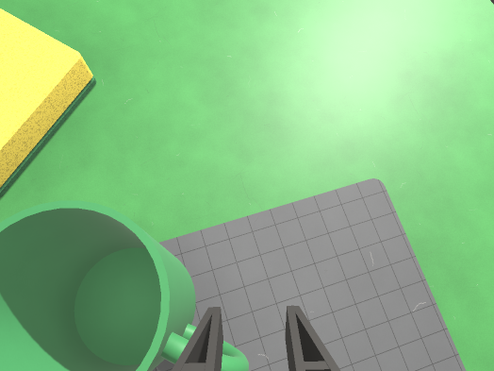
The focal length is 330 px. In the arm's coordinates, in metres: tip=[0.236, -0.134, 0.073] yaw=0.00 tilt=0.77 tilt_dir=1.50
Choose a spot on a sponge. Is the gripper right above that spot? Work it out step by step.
Sponge: pixel (7, 100)
Where the gripper would land if lowered vertically: (241, 312)
Offset right in the picture: about -0.149 m
Offset up in the picture: about 0.133 m
Picture right, in the arm's axes = (cos(yaw), sin(yaw)) = (cos(0.00), sin(0.00)) = (1.000, 0.000)
Picture up, in the arm's axes = (-sin(yaw), cos(yaw)) = (0.000, 1.000)
Move = offset right * picture right + offset up * picture up = -0.149 * (1.000, 0.000) + 0.133 * (0.000, 1.000) = (-0.149, 0.133) m
Target = tip + move = (0.236, -0.134) + (-0.149, 0.133) = (0.087, -0.001) m
Distance to move = sqrt((-0.149)^2 + 0.133^2) = 0.200 m
Lined up (within 0.02 m)? 0.200 >= 0.02, so no
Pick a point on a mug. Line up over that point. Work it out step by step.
Mug: pixel (66, 315)
Where the gripper would land if lowered vertically: (241, 312)
Offset right in the picture: about -0.103 m
Offset up in the picture: about 0.000 m
Picture right, in the arm's axes = (cos(yaw), sin(yaw)) = (cos(0.00), sin(0.00)) = (1.000, 0.000)
Picture up, in the arm's axes = (-sin(yaw), cos(yaw)) = (0.000, 1.000)
Move = offset right * picture right + offset up * picture up = -0.103 * (1.000, 0.000) + 0.000 * (0.000, 1.000) = (-0.103, 0.000) m
Target = tip + move = (0.236, -0.134) + (-0.103, 0.000) = (0.133, -0.134) m
Distance to move = sqrt((-0.103)^2 + 0.000^2) = 0.103 m
Lined up before moving (within 0.02 m)? 0.103 >= 0.02, so no
